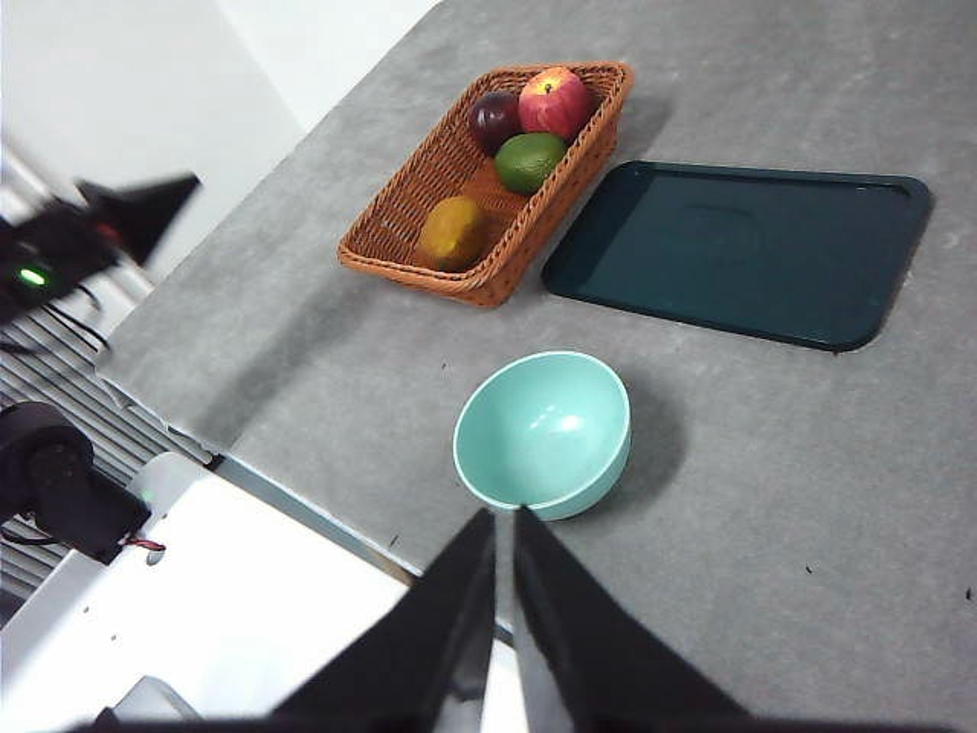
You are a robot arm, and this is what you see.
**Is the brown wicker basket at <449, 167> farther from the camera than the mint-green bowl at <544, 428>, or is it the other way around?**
The brown wicker basket

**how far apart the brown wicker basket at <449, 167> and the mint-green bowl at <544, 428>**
33.7 cm

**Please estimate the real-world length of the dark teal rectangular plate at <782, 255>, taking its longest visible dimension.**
26.9 cm

